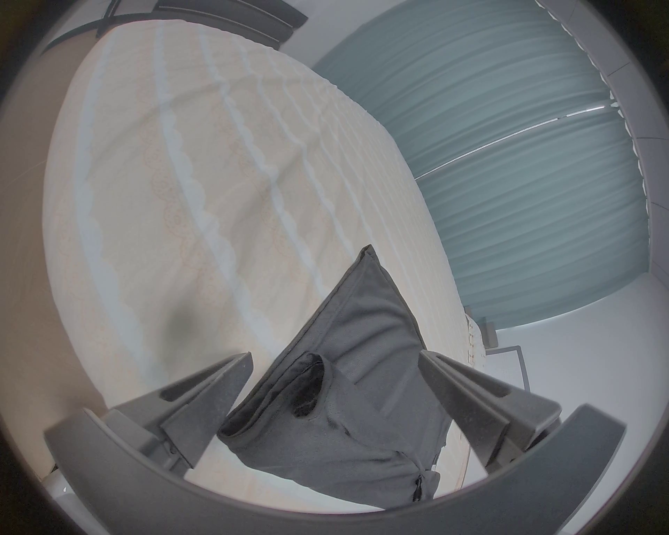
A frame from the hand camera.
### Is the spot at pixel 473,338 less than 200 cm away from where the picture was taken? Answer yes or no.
yes

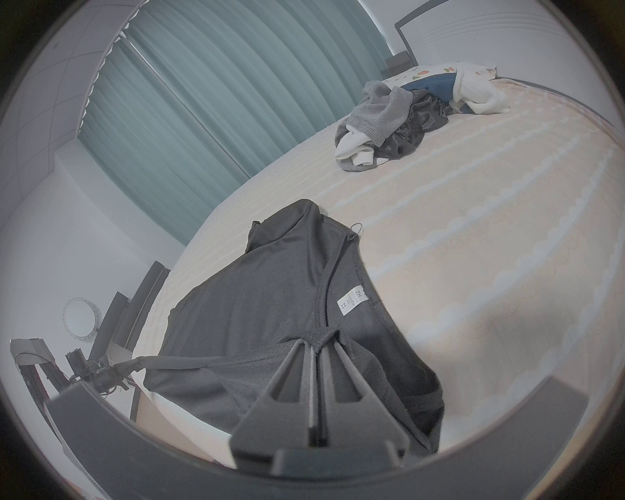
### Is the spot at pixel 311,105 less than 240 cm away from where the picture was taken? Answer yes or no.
yes

